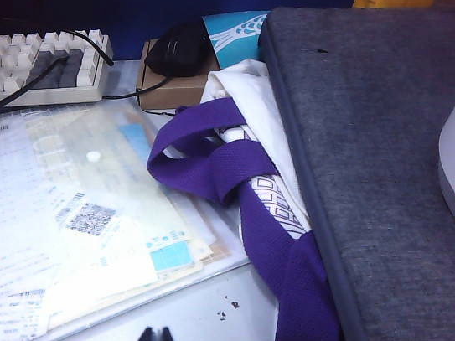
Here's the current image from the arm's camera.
After spinning the image a half circle, would the grey fabric bag located at (x=371, y=149) lie left or right of centre? -> Left.
Gripper's leading side when heading for the purple strap located at (x=254, y=208), camera view: left or right? -> Right.
Moving the grey fabric bag located at (x=371, y=149) the least distance sideways to touch a side border, which border, left or right, would it touch? -> Right.
